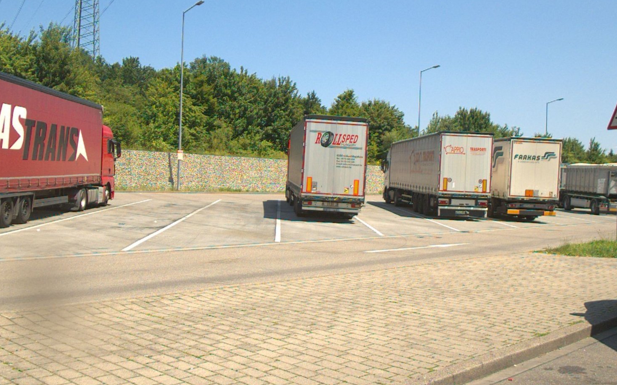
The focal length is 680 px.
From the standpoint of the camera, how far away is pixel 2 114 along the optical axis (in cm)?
1790

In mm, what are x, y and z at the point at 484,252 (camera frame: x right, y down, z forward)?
(4199, 1374, 16313)

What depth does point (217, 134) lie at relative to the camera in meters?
54.0

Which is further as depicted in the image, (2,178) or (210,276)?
(2,178)

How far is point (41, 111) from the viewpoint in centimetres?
2064

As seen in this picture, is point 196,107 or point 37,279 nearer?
point 37,279

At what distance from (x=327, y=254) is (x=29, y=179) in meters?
10.0

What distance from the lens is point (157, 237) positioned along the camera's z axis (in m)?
18.4

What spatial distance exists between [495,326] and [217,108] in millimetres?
49694

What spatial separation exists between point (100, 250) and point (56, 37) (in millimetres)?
33423

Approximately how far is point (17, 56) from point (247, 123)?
19896 millimetres

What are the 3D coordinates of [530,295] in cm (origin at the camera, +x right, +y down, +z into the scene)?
(304, 135, 939)

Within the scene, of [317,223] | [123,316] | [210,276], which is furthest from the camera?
[317,223]

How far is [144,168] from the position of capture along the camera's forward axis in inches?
1825

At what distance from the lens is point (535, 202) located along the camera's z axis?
110ft

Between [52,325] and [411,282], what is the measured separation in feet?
17.8

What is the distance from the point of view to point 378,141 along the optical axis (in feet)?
233

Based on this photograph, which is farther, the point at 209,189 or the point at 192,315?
the point at 209,189

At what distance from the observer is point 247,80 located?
59329 millimetres

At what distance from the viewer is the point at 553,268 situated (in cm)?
1244

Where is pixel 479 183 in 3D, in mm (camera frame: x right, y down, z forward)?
(8097, -412, 32310)

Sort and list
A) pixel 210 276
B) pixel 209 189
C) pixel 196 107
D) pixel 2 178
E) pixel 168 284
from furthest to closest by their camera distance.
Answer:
pixel 196 107
pixel 209 189
pixel 2 178
pixel 210 276
pixel 168 284

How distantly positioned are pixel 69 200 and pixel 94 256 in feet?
38.7
